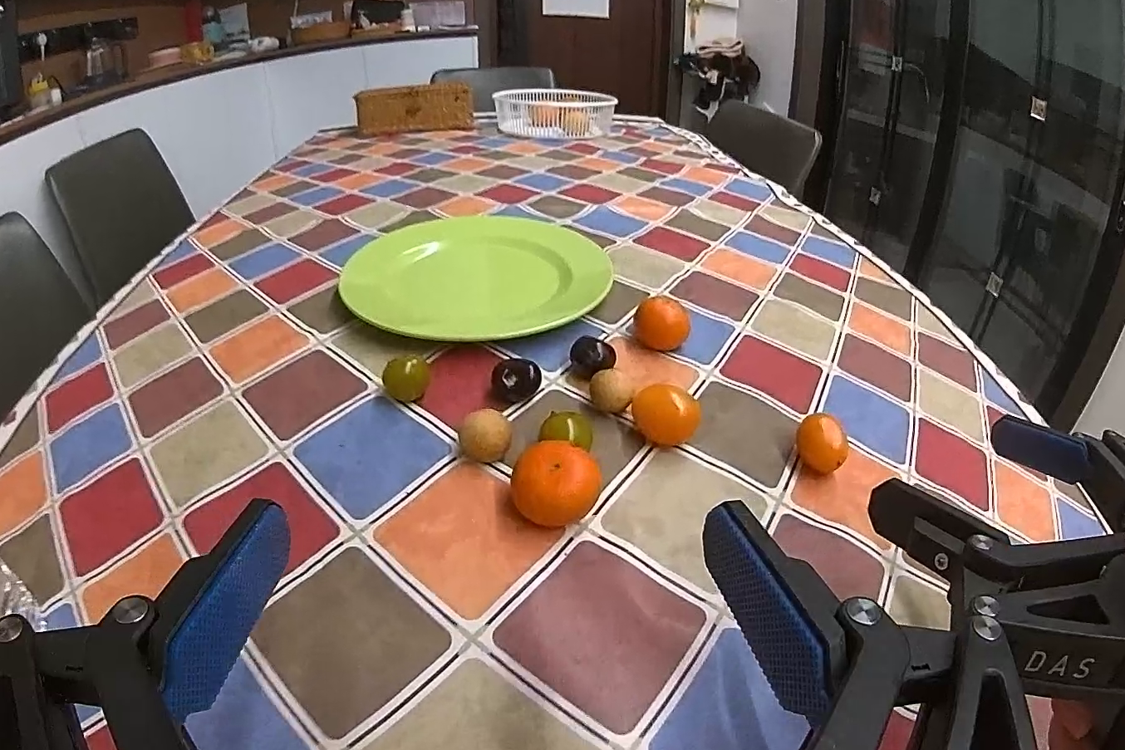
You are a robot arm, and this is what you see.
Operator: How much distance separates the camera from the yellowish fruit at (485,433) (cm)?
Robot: 25 centimetres
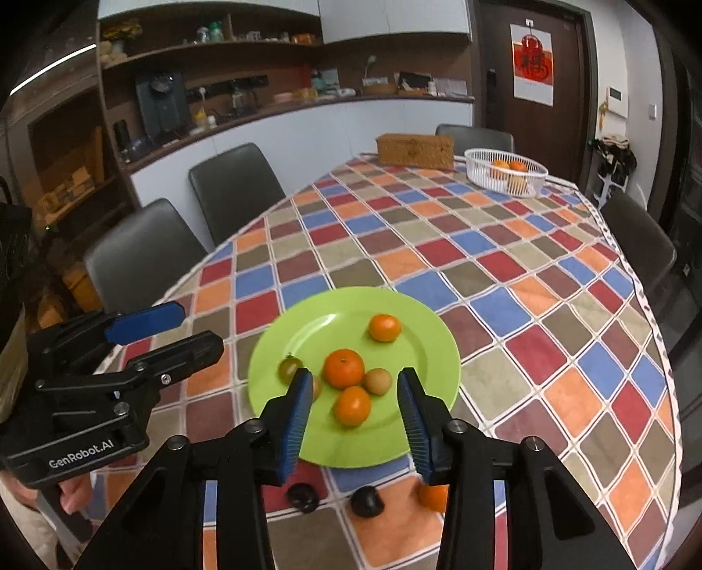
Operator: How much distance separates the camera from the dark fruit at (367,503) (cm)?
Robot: 17 centimetres
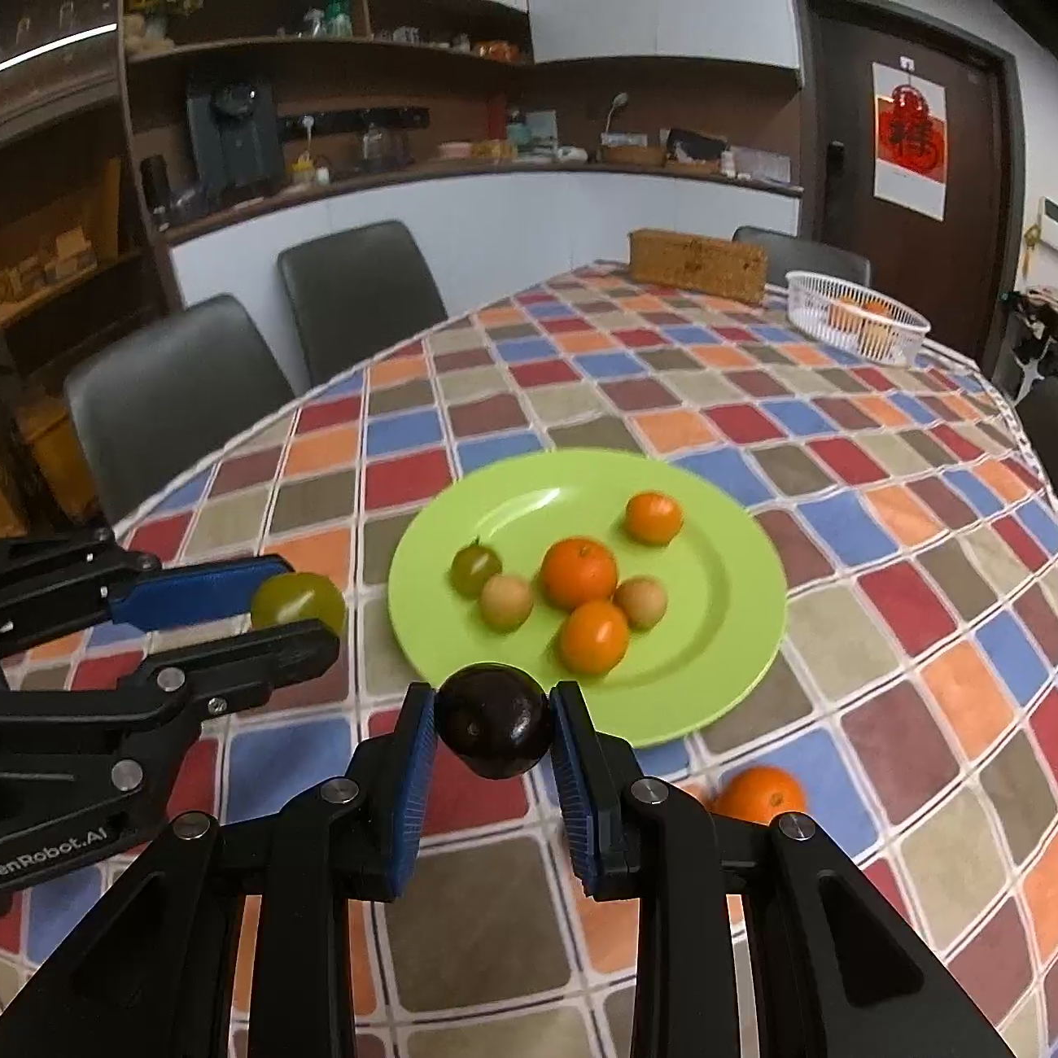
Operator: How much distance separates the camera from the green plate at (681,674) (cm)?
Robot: 22 centimetres
